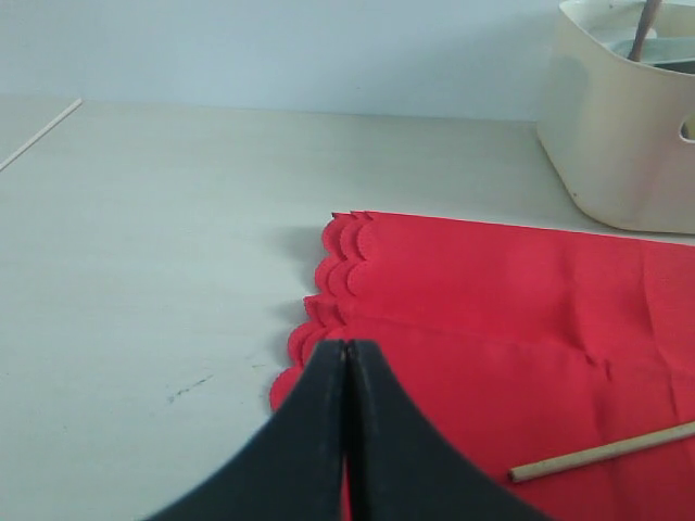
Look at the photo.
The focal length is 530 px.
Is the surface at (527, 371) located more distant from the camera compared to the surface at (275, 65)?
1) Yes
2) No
2
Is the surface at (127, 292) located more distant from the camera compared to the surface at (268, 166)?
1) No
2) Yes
1
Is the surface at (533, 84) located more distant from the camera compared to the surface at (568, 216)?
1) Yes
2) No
1
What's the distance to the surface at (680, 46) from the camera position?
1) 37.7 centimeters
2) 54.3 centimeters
2
